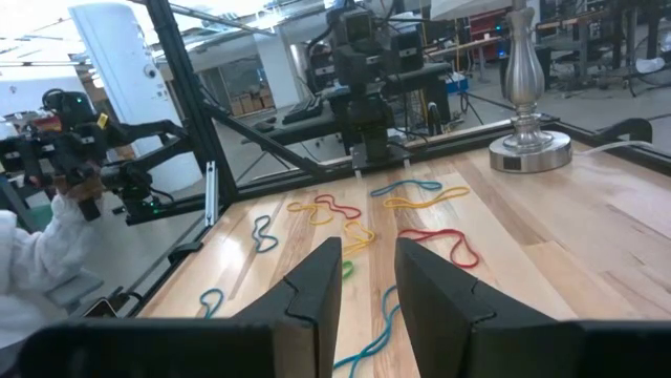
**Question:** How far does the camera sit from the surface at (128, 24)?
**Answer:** 3.3 m

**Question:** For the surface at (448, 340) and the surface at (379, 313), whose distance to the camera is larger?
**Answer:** The surface at (379, 313)

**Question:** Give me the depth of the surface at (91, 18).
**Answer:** 3.1 m

